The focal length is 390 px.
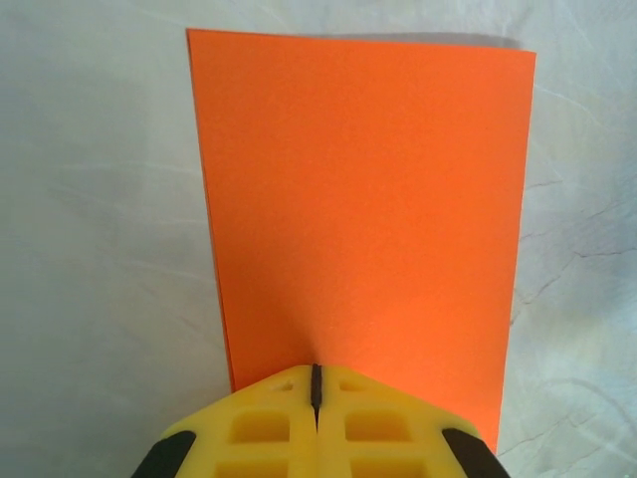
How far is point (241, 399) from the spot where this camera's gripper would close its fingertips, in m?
0.024

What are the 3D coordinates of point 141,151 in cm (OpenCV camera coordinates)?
(-2.8, -1.4, 6.4)

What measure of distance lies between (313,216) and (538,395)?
142mm

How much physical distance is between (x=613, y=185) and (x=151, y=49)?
0.177 m

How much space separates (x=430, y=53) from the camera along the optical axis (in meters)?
0.090

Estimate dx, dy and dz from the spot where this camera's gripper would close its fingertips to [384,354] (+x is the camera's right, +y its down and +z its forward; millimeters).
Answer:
(18, -5, 11)

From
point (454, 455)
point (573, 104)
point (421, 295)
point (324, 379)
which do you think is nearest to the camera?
point (454, 455)

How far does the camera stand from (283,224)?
0.079m

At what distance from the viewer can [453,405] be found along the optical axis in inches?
5.04

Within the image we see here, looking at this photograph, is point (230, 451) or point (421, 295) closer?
point (230, 451)

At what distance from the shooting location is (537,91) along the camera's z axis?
0.117 metres

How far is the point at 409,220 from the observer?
0.098m

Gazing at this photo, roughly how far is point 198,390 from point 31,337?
31mm

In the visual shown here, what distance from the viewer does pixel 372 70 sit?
8.2cm

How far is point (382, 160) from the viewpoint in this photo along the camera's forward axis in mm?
89

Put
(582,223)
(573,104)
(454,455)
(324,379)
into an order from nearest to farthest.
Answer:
(454,455) → (324,379) → (573,104) → (582,223)

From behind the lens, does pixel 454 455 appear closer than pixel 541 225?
Yes

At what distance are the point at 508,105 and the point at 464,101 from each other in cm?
1.9

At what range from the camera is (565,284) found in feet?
0.504

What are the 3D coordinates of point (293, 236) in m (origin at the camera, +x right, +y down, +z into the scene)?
(-0.004, -0.001, 0.081)

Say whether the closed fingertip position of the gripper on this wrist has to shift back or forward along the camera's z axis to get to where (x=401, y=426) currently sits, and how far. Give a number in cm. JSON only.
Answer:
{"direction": "back", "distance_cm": 2.4}

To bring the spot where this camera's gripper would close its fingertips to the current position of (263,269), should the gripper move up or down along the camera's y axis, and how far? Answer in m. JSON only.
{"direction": "up", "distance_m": 0.029}

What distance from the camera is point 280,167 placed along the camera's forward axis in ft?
0.250

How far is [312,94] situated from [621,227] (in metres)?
0.168

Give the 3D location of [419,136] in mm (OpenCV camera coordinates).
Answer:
(26, -25, 93)

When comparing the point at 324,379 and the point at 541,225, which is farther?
the point at 541,225
